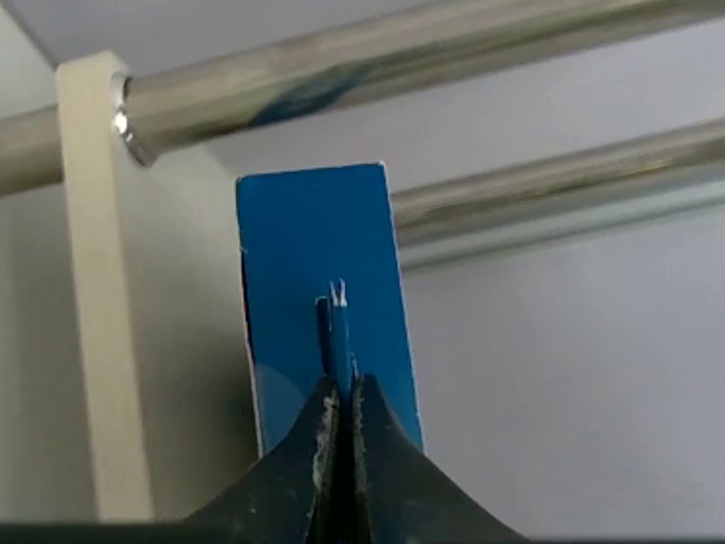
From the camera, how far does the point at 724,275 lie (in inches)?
21.51

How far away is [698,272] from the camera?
21.70 inches

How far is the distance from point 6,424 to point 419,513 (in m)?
0.210

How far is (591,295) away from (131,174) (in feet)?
1.326

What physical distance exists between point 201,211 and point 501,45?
0.131 m

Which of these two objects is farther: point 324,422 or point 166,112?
point 166,112

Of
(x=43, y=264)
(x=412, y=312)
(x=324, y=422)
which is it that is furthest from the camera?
(x=412, y=312)

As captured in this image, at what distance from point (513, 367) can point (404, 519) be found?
48.1cm

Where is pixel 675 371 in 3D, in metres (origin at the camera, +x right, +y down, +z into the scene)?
(0.214, 0.068, 0.524)

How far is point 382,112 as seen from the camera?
0.455 metres

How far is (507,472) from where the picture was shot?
516mm

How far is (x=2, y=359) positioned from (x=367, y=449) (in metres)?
0.194

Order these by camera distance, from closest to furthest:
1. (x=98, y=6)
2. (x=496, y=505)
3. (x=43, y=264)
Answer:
(x=43, y=264), (x=98, y=6), (x=496, y=505)

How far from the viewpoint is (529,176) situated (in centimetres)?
37.9

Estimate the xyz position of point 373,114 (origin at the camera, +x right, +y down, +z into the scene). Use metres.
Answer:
(0.006, -0.093, 0.454)

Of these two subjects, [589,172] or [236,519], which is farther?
[589,172]

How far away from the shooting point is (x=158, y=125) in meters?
0.236

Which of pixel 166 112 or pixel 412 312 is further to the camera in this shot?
pixel 412 312

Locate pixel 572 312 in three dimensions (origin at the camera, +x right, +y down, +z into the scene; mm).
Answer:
(151, 30, 555)

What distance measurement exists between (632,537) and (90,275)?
1.329ft

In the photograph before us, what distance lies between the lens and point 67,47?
1.231 ft

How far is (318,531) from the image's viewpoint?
0.077 m

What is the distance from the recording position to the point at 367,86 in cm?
23.1
